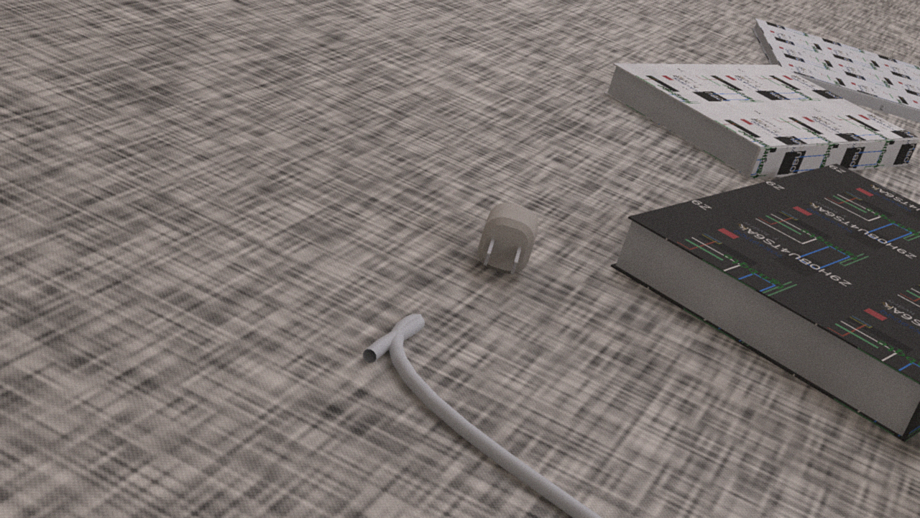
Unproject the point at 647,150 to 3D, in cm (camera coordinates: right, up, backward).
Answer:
(11.8, 6.9, -84.5)

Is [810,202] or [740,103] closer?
[810,202]

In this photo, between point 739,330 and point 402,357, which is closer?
point 402,357

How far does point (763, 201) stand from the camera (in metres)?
0.73

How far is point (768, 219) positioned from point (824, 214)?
0.05m

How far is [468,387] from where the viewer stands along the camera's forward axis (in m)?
0.52

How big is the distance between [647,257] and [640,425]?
0.14 metres

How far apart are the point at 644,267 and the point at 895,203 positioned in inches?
8.60

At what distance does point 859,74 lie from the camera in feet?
3.80

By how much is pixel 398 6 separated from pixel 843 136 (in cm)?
33.0

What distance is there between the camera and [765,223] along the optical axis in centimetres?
69.8

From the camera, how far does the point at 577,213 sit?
28.18 inches

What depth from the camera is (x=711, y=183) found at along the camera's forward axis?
82.2cm

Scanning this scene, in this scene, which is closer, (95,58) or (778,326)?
(778,326)

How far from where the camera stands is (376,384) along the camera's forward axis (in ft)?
1.65

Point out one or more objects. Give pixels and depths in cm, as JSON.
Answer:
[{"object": "plug", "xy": [507, 238], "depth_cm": 61.3}]

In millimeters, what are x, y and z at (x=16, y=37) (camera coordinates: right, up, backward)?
(-238, 119, -721)

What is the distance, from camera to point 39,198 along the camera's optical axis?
0.56 m
